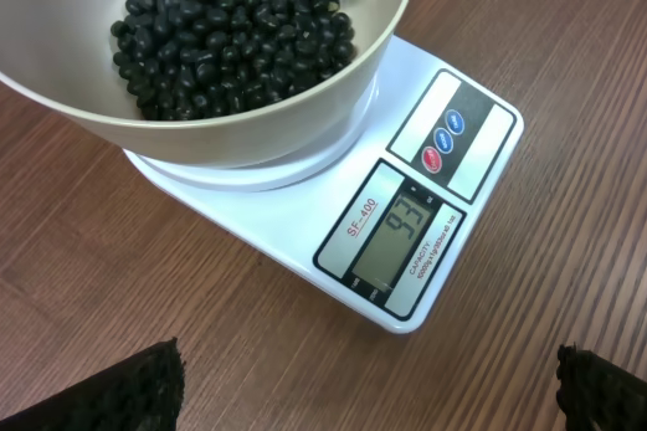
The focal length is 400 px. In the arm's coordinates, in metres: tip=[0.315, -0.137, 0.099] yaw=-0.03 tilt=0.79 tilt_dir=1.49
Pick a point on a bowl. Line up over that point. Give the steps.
Bowl: at (49, 45)
Spot straight below the gripper: (365, 366)
Offset right in the picture ~ -0.140 m
Offset up in the picture ~ 0.129 m
Picture right, in the arm's axes = (cos(yaw), sin(yaw)) = (cos(-0.03), sin(-0.03)) = (1.000, -0.030)
Picture up, in the arm's axes = (-sin(yaw), cos(yaw)) = (0.030, 1.000)
Move = offset right * picture right + offset up * picture up = -0.140 * (1.000, -0.030) + 0.129 * (0.030, 1.000) = (-0.136, 0.133) m
New position = tip + move = (0.315, -0.137) + (-0.136, 0.133) = (0.179, -0.004) m
Distance to move = sqrt((-0.136)**2 + 0.133**2) = 0.190 m
Lined up before moving (within 0.02 m)? 0.190 >= 0.02, so no
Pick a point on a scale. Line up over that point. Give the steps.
Scale: at (360, 209)
Spot straight below the gripper: (365, 366)
Offset right in the picture ~ -0.004 m
Offset up in the picture ~ 0.077 m
Picture right, in the arm's axes = (cos(yaw), sin(yaw)) = (cos(-0.03), sin(-0.03)) = (1.000, -0.030)
Picture up, in the arm's axes = (-sin(yaw), cos(yaw)) = (0.030, 1.000)
Move = offset right * picture right + offset up * picture up = -0.004 * (1.000, -0.030) + 0.077 * (0.030, 1.000) = (-0.002, 0.077) m
New position = tip + move = (0.315, -0.137) + (-0.002, 0.077) = (0.313, -0.060) m
Distance to move = sqrt((-0.002)**2 + 0.077**2) = 0.077 m
Lined up before moving (within 0.02 m)? 0.077 >= 0.02, so no
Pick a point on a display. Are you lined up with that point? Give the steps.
Display: at (380, 261)
Spot straight below the gripper: (365, 366)
Offset right in the picture ~ 0.006 m
Offset up in the picture ~ 0.050 m
Picture right, in the arm's axes = (cos(yaw), sin(yaw)) = (cos(-0.03), sin(-0.03)) = (1.000, -0.030)
Picture up, in the arm's axes = (-sin(yaw), cos(yaw)) = (0.030, 1.000)
Move = offset right * picture right + offset up * picture up = 0.006 * (1.000, -0.030) + 0.050 * (0.030, 1.000) = (0.007, 0.050) m
New position = tip + move = (0.315, -0.137) + (0.007, 0.050) = (0.322, -0.087) m
Distance to move = sqrt(0.007**2 + 0.050**2) = 0.050 m
Lined up (within 0.02 m)? 0.050 >= 0.02, so no
